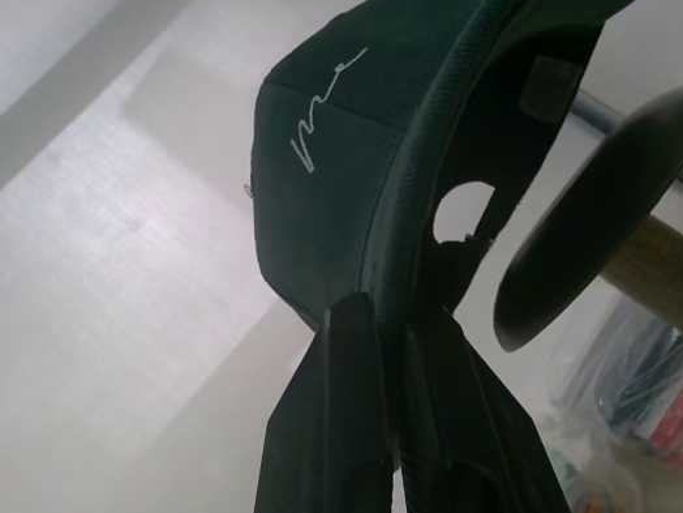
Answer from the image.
Out of pixel (x=353, y=132) and the brim @ (x=437, y=144), the one further from the camera is pixel (x=353, y=132).
The depth of pixel (x=123, y=372) is 67.0 cm.
The estimated depth of pixel (x=71, y=158) from the camera is 73.2 cm.
From the camera's viewpoint, the closer of pixel (x=488, y=46) and pixel (x=104, y=317) is pixel (x=488, y=46).
Judging by eye, pixel (x=174, y=333) is 68.6 cm from the camera.
